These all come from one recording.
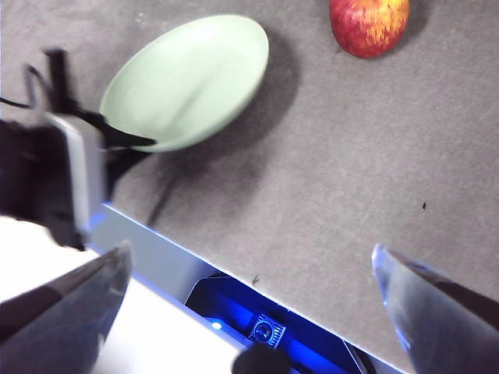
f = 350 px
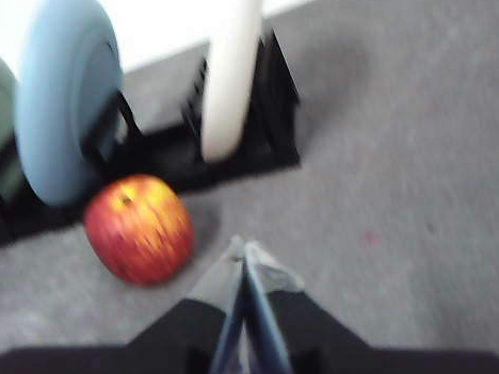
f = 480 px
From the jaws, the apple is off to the left as seen in the photo.
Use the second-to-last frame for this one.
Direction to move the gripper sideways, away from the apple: left.
